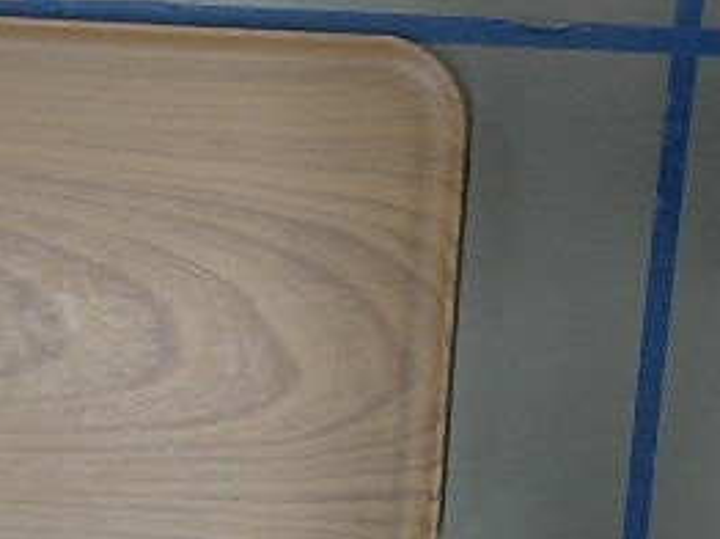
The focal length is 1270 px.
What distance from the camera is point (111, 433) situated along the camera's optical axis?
0.500m

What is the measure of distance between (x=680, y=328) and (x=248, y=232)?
0.565 ft

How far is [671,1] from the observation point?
48.4 cm

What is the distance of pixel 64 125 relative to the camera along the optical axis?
19.05 inches

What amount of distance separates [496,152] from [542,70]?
3.5 centimetres

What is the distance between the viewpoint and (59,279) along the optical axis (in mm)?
491

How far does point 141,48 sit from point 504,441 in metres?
0.207

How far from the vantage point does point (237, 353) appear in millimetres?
496

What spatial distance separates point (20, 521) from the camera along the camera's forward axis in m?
0.504

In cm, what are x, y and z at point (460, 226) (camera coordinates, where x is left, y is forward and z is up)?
(-3.8, 48.8, 1.6)

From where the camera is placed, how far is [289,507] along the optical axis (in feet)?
1.657

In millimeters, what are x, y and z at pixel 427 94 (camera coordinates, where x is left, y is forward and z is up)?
(-25, 483, 65)

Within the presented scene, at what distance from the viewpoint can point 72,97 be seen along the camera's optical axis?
0.483 m

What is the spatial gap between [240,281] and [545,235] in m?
0.119

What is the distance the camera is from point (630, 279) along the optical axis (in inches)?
19.59

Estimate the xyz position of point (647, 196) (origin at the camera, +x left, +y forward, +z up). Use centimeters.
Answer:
(-11.0, 49.3, 2.8)

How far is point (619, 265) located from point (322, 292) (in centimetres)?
11.5

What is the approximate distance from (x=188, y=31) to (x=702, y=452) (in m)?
0.259
